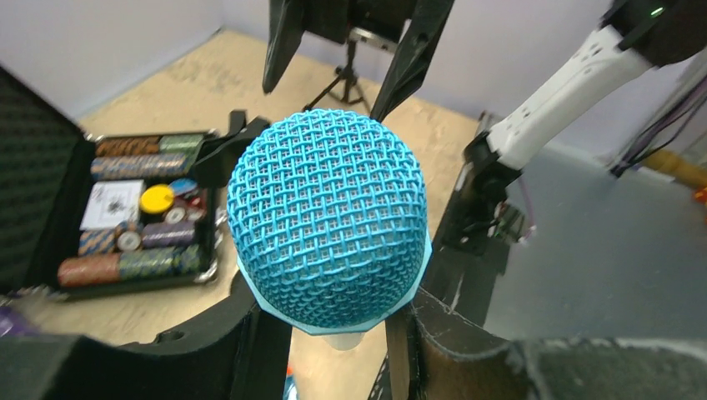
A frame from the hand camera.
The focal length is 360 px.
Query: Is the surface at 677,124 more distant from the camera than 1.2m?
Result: nope
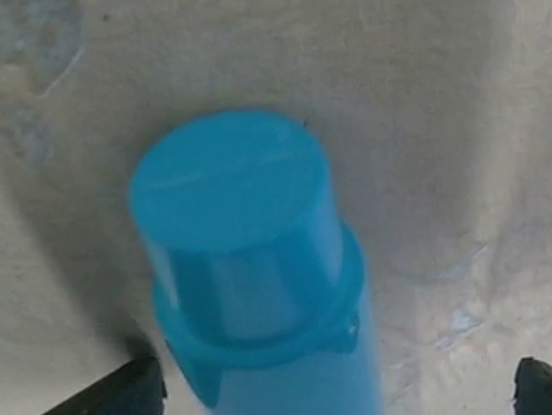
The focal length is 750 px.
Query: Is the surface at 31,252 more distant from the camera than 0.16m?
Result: nope
